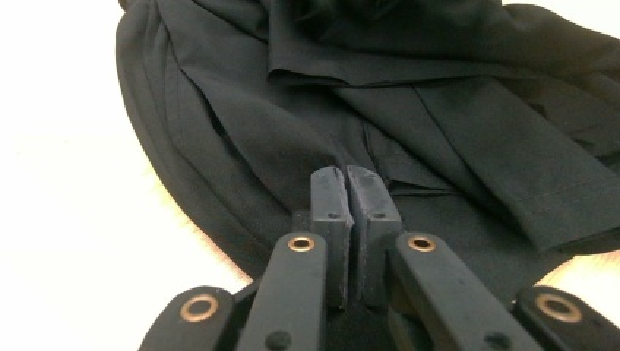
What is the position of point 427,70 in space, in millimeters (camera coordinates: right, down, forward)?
(68, -61, 185)

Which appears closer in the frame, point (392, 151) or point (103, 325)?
point (103, 325)

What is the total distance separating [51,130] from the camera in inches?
6.92

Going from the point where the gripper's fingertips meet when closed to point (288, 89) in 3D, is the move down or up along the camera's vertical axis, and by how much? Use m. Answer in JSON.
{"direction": "up", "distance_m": 0.058}

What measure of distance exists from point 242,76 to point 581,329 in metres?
0.181

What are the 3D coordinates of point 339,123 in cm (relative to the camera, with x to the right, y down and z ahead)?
(1.7, -3.0, 18.0)

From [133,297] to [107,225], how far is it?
0.038 meters

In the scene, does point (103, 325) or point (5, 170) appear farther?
point (5, 170)

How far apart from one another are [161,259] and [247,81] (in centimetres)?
10.8

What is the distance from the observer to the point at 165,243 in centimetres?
14.8

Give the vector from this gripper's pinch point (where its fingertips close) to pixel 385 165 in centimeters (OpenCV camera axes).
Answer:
(3.0, -1.3, 5.3)

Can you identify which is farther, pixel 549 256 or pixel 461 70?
pixel 461 70

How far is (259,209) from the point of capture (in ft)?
0.459

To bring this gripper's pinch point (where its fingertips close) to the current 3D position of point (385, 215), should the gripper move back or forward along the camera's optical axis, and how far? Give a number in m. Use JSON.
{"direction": "back", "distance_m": 0.031}

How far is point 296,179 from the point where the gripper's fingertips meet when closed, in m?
0.038

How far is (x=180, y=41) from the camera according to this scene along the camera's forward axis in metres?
0.187

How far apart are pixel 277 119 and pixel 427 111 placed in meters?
0.086

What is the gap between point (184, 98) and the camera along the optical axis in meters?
0.171

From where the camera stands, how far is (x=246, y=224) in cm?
13.5

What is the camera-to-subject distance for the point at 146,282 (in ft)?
0.453

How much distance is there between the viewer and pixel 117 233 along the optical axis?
0.148 metres

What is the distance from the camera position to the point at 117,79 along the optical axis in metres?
0.201

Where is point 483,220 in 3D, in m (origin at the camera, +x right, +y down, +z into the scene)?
(0.086, 0.022, 0.157)

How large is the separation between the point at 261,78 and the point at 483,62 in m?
0.131

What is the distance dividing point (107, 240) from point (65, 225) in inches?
0.86
